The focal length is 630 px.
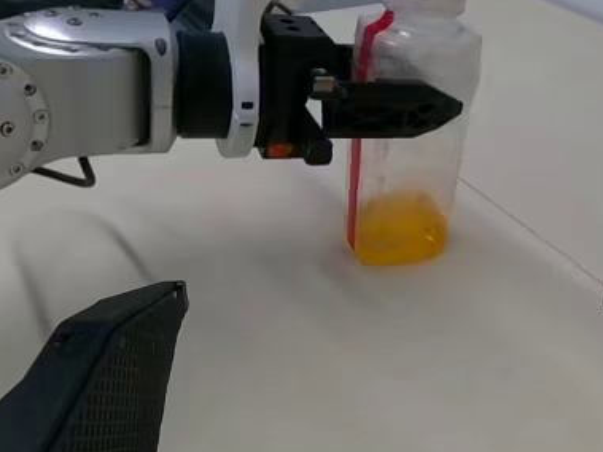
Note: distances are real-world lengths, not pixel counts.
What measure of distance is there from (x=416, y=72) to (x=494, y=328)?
13.5 cm

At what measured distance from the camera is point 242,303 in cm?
33.1

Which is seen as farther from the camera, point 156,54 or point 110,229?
point 110,229

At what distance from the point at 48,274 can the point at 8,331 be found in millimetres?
44

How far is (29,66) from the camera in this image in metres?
0.240

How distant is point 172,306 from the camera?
9.8 cm

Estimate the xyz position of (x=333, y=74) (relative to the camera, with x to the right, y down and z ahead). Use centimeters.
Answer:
(1.5, -7.1, 29.4)

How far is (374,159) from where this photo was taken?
0.319 metres

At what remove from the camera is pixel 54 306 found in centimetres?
32.8

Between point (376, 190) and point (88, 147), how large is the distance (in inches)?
5.63

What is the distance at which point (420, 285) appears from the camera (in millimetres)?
345

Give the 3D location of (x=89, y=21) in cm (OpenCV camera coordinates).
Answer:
(-8.7, -8.4, 26.5)

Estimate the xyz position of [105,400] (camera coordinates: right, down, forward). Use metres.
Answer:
(-0.022, 0.020, 0.071)

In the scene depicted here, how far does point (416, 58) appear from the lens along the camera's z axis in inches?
11.15

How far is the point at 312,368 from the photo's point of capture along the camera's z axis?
29.4 cm

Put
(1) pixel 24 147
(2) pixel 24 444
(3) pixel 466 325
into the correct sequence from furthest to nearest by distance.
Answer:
(3) pixel 466 325, (1) pixel 24 147, (2) pixel 24 444

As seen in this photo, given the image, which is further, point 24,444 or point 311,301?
point 311,301

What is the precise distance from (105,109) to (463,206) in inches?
9.39

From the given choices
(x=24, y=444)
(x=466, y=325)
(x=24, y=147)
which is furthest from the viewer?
(x=466, y=325)

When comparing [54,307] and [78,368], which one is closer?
[78,368]

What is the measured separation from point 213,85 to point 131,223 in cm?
14.0

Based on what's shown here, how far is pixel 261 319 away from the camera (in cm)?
32.0

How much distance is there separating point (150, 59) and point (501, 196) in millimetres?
256
